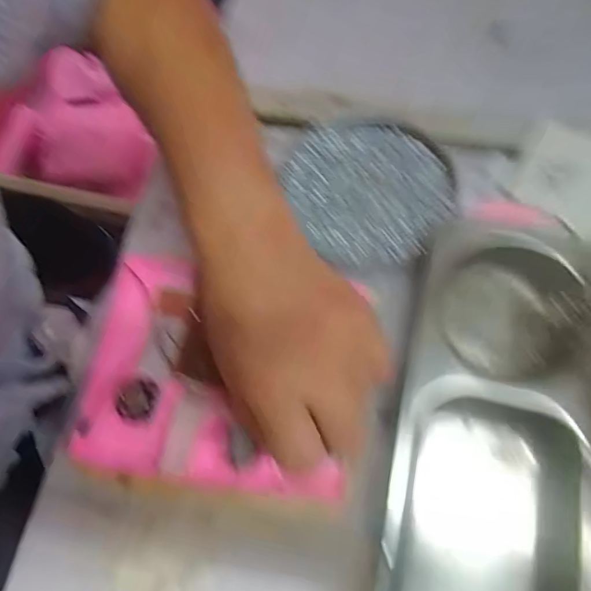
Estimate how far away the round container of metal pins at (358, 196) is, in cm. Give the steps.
Edge pixels: (280, 184), (457, 184)
Real size ≈ 13.9 cm
Size in pixels = 457 - 280 = 177 px
Focal length ≈ 440 px
Distance = focal length · real size / size in pixels = 440 · 13.9 / 177 = 34.6 cm
